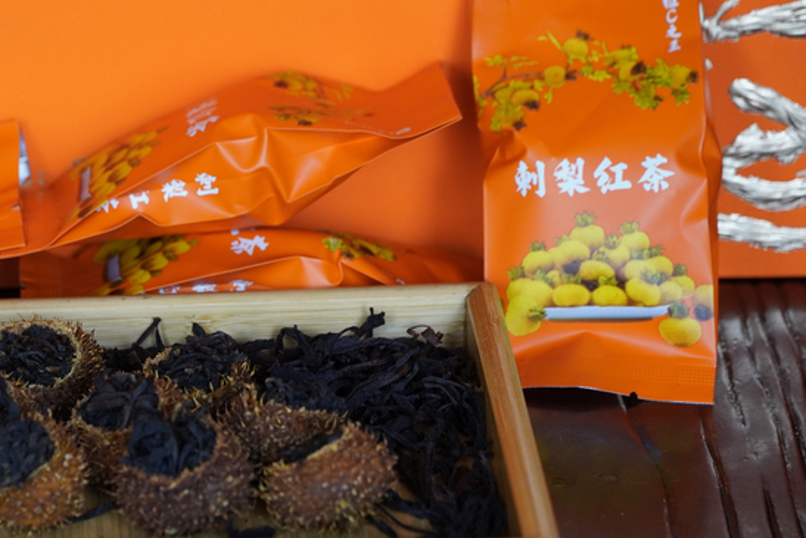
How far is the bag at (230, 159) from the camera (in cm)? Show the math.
Edge pixels: (2, 256), (439, 70)
Real span ≈ 12.0 cm
Span in the image = √((439 − 2)² + (256 − 70)²) = 475 px
Focal length ≈ 4930 px
Depth = focal length × real span ÷ span in the image = 4930 × 12.0 ÷ 475 = 124.5 cm
